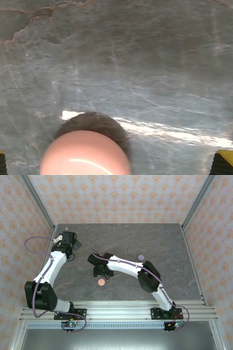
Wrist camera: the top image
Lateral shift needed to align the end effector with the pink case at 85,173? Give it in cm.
left: 1.2 cm
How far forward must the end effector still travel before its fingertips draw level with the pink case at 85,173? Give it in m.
0.027 m
